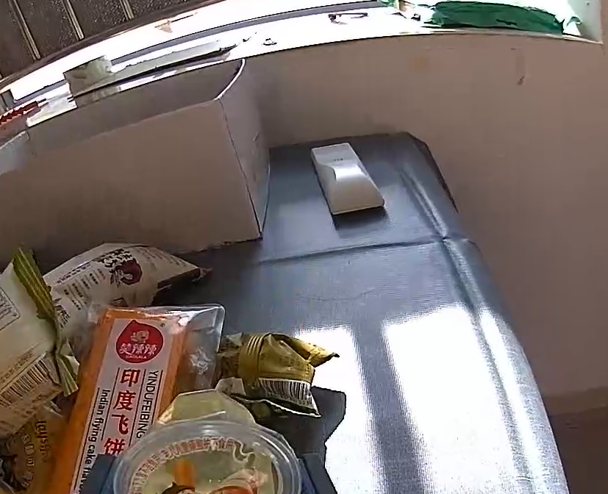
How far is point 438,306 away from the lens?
0.880 ft

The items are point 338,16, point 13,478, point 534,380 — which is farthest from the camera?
point 338,16

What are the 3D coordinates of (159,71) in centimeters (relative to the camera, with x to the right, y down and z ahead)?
(-18.8, -25.8, 59.1)

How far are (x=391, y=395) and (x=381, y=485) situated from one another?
0.051 metres

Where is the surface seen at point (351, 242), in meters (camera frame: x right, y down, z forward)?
(0.036, -0.004, 0.341)

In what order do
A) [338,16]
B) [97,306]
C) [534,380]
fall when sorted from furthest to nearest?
[338,16], [97,306], [534,380]

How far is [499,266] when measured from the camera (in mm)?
640

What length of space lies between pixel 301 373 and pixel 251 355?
2.5cm

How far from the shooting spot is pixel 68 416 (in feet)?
0.629

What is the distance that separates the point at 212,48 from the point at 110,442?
60.5 cm

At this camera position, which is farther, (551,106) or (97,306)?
(551,106)

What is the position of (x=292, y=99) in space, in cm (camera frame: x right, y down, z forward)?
(-0.7, -17.9, 53.0)

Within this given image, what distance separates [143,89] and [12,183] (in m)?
0.213

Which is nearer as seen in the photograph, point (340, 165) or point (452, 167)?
point (340, 165)

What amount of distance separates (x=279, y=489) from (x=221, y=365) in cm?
11.7

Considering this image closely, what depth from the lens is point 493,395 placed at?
0.209 m

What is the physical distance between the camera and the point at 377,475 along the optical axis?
7.15 inches

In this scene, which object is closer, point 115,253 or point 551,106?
point 115,253

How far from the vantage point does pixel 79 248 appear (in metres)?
0.361

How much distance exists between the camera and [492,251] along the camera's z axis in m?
0.628

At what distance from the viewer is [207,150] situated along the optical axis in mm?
323

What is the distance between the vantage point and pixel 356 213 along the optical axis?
37.6 cm

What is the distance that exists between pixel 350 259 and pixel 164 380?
0.164m
